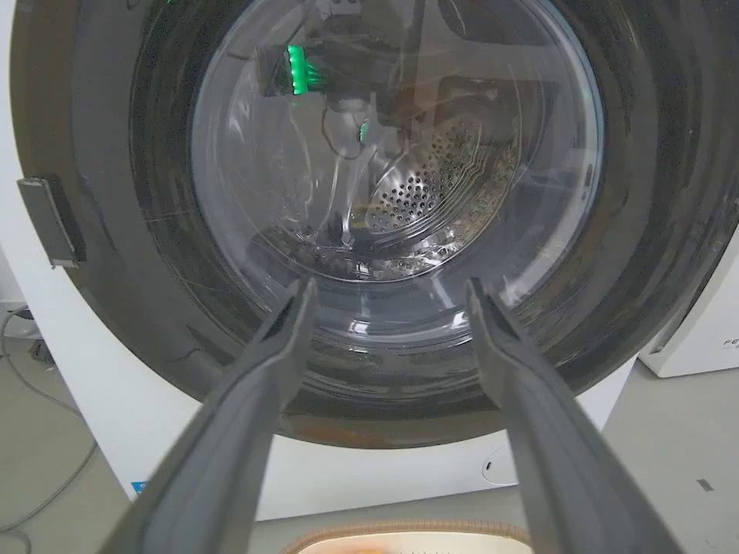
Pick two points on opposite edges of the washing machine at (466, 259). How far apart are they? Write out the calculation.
Real size ≈ 54.8 cm
Edges: (8, 259), (717, 259)
Size in pixels = 717 − 8 = 709 px
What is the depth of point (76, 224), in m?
0.24
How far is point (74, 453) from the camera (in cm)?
59.2
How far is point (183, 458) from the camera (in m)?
0.06
